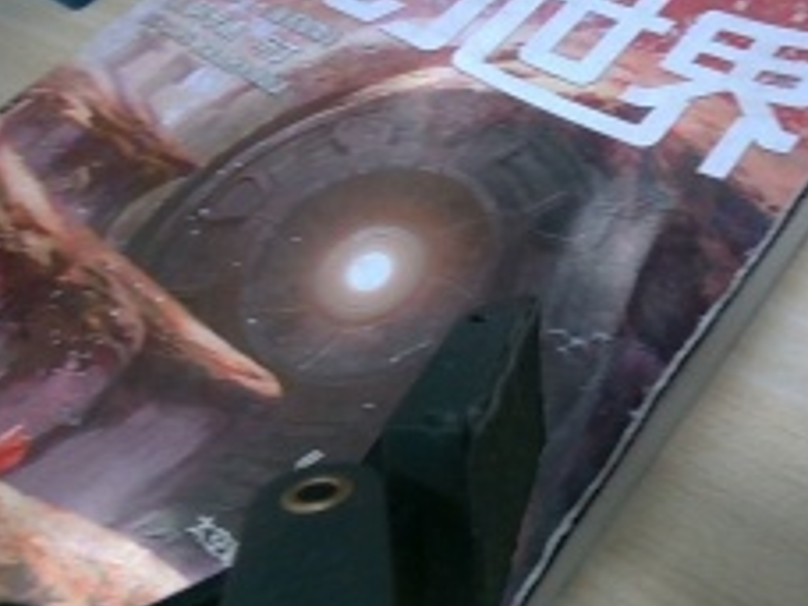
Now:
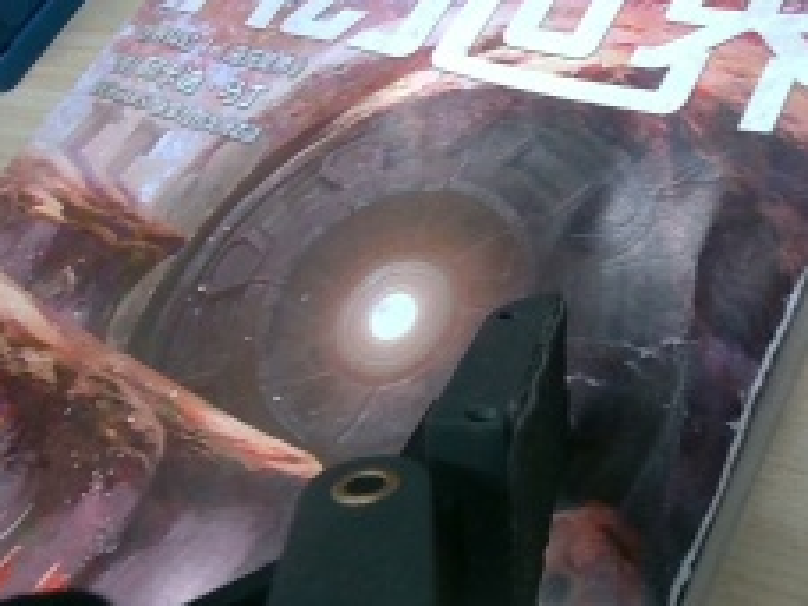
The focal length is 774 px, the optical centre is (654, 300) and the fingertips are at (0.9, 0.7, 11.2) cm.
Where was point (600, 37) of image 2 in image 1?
[601, 70]
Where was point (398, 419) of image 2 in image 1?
[355, 359]
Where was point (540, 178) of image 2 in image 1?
[522, 179]
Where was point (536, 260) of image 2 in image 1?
[504, 247]
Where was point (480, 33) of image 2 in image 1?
[499, 45]
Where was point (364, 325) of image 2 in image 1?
[343, 274]
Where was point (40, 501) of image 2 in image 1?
[15, 368]
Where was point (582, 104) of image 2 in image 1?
[572, 124]
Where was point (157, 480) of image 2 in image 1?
[129, 370]
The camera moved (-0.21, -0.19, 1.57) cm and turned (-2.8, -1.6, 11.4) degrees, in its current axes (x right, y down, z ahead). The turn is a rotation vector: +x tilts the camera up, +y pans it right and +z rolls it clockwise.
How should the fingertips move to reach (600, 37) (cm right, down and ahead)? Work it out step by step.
In image 1: (601, 70)
Lens distortion: too large to triangulate
Estimated depth ≈ 13.9 cm
Right of the camera = (x - centre x) · depth / focal length = (600 - 654) · 13.9 / 774 = -1.0 cm
Down from the camera = (y - centre y) · depth / focal length = (37 - 300) · 13.9 / 774 = -4.7 cm
From the fingertips = (right, down, depth) - fingertips = (-1.0, -4.7, 13.9) - (0.9, 0.7, 11.2) = (-1.9, -5.4, 2.7) cm
Between the fingers? no
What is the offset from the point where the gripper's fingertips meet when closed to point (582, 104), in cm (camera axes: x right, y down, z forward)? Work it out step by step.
In image 1: (572, 124)
Lens distortion: too large to triangulate
Estimated depth ≈ 13.3 cm
Right of the camera = (x - centre x) · depth / focal length = (582 - 654) · 13.3 / 774 = -1.2 cm
Down from the camera = (y - centre y) · depth / focal length = (104 - 300) · 13.3 / 774 = -3.4 cm
From the fingertips = (right, down, depth) - fingertips = (-1.2, -3.4, 13.3) - (0.9, 0.7, 11.2) = (-2.1, -4.1, 2.1) cm
Between the fingers? no
